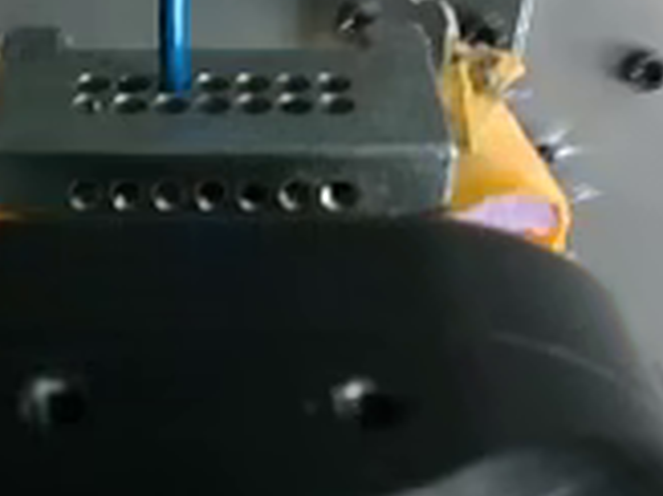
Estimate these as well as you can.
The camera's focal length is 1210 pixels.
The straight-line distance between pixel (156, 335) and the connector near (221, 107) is 4.7 cm.
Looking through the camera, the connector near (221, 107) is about 11.7 cm away.
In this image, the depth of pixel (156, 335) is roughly 7.4 cm.
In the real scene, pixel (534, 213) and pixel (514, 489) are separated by 5.3 cm, point to point.
